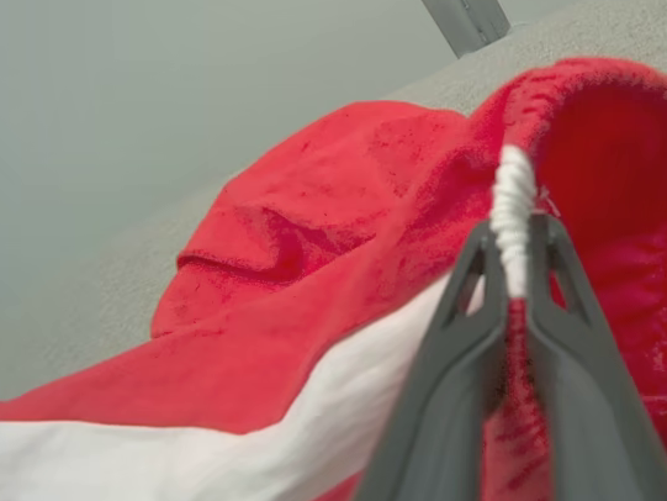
* **front-most of the point at (70,406), the point at (364,207):** the point at (364,207)
* **front-most of the point at (533,47), the point at (300,455):** the point at (300,455)
* **front-most of the point at (59,483), the point at (63,112):** the point at (59,483)
* **depth of the point at (531,1):** 62 cm
